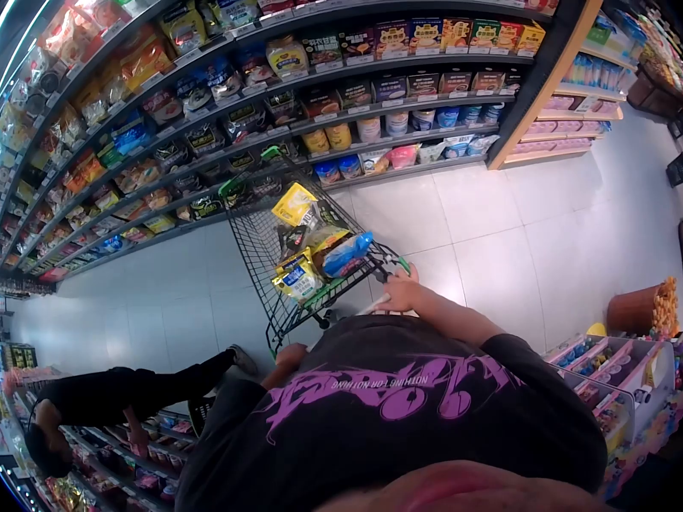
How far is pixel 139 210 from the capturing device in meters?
1.528

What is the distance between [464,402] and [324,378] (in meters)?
0.181

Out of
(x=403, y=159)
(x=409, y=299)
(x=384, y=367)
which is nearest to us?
(x=384, y=367)

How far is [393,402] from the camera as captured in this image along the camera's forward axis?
0.261m

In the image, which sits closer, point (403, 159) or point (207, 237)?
point (403, 159)

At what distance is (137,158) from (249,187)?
0.799m

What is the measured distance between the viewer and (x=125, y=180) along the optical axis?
1.152 meters

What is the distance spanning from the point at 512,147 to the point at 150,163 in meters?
2.197

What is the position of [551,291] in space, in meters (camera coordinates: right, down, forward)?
(1.506, 0.282, 1.436)

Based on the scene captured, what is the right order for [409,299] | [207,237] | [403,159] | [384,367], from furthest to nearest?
[207,237] > [403,159] > [409,299] > [384,367]

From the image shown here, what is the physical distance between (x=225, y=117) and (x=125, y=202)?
1004 millimetres

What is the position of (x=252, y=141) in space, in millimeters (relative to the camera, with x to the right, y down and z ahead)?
(-425, -546, 1125)

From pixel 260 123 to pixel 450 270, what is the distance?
4.706ft

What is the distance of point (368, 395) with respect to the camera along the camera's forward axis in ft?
0.921

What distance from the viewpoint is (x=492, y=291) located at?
160.5 centimetres

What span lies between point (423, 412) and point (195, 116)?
46.25 inches

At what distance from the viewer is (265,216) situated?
1397 mm

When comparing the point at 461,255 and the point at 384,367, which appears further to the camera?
the point at 461,255

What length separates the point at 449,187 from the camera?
1.692 meters

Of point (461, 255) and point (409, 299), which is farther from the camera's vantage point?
point (461, 255)

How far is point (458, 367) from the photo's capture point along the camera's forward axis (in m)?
0.284

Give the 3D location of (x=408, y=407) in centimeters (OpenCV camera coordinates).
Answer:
(7.4, 16.5, 24.8)

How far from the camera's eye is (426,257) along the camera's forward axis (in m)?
1.693
